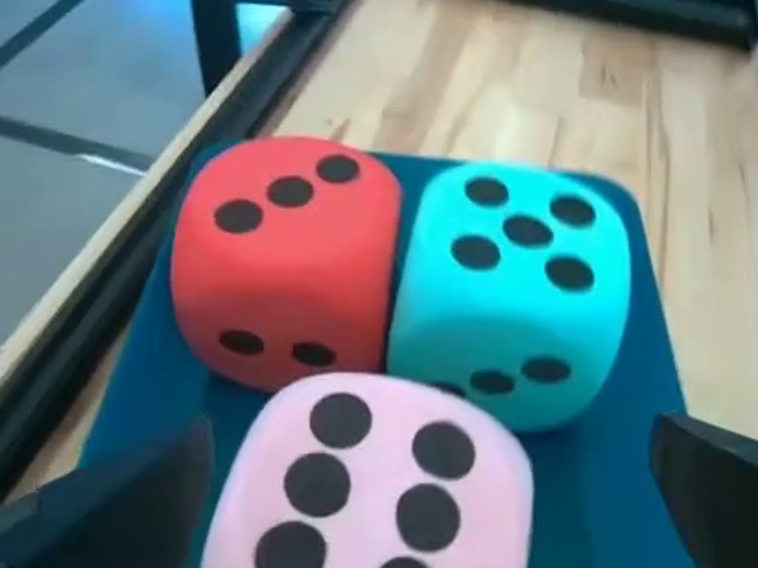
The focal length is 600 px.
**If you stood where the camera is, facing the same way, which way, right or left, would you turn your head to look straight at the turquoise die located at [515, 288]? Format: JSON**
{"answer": "right"}

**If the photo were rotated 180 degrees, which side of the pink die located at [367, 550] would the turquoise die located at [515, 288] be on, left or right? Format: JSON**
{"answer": "left"}

